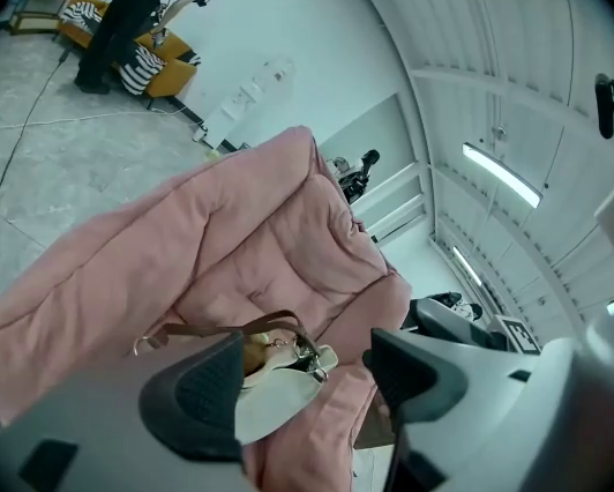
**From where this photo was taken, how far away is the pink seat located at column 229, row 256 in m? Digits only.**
0.368

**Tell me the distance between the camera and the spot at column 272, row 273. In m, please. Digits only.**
0.418

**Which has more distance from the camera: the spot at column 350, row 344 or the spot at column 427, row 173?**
spot at column 427, row 173

